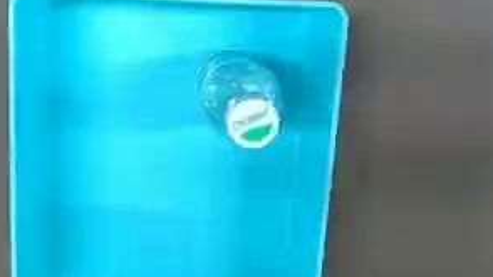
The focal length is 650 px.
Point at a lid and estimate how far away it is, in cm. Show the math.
Position in the image: (252, 118)
Opposite edges: (227, 123), (279, 123)
Apparent span = 279 - 227 = 52 px
Physical span: about 3.2 cm
Distance = focal length * physical span / apparent span = 650 * 3.2 / 52 = 40.0 cm
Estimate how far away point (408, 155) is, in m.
0.59
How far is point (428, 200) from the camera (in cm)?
59.8
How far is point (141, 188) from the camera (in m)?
0.59
